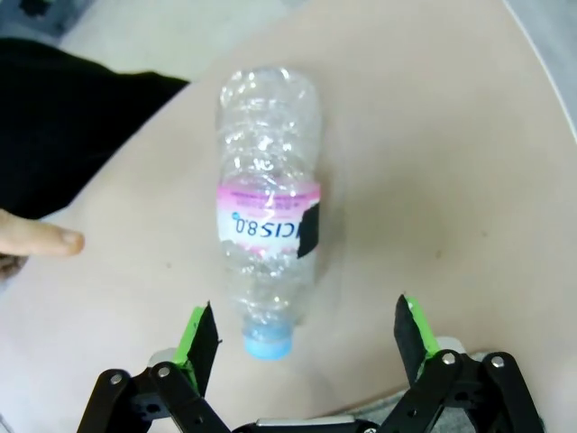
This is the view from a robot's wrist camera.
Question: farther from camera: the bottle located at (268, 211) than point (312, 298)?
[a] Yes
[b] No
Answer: b

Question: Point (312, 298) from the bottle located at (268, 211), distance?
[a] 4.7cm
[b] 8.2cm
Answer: b

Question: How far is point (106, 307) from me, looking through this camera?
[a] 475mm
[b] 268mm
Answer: b

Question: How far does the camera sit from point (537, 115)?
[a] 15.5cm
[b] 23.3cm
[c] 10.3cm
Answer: a

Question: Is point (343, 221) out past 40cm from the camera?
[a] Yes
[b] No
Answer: b

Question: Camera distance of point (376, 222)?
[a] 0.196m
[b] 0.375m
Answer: a

